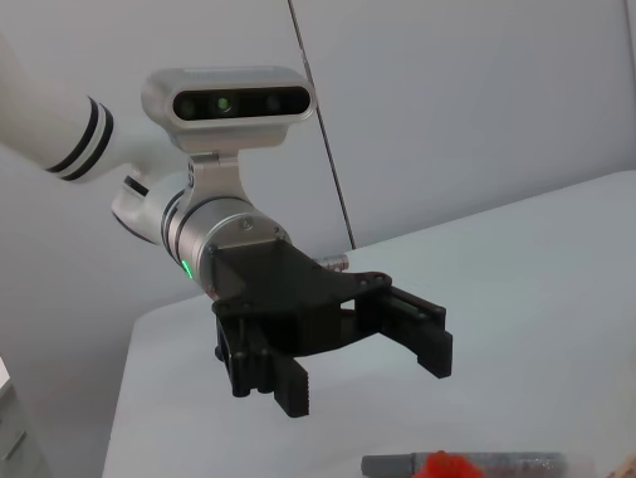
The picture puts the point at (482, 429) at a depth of 45.9 cm.
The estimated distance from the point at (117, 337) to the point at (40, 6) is 35.3 cm.
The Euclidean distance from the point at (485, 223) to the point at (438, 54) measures 19.4 cm.
